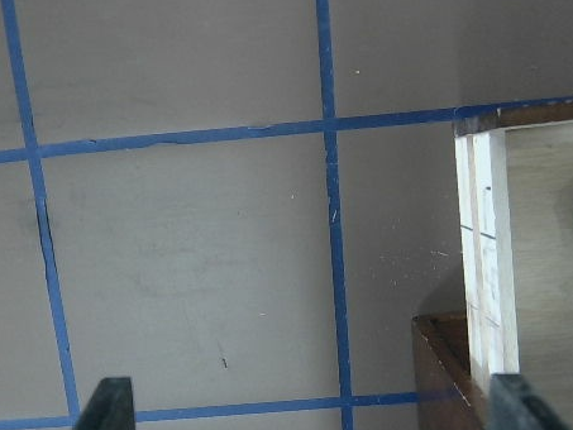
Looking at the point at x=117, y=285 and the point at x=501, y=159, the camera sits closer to the point at x=501, y=159.
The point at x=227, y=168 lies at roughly 47.4cm from the camera.
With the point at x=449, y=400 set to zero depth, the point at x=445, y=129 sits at 8.0cm.
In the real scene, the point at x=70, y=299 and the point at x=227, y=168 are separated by 17.3cm, point to point.
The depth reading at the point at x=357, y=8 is 45.6cm.
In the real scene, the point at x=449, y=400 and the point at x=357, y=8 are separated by 29.2cm, point to point.
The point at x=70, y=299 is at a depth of 49.0cm.
